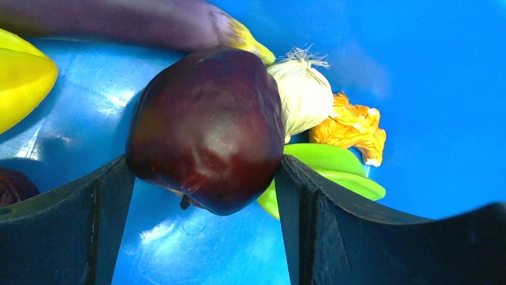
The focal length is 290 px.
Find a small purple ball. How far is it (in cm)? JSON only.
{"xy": [207, 126], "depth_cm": 11.3}
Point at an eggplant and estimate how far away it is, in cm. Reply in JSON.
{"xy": [105, 3], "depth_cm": 13.0}
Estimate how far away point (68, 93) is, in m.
0.16
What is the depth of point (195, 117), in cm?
11.5
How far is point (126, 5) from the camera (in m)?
0.14
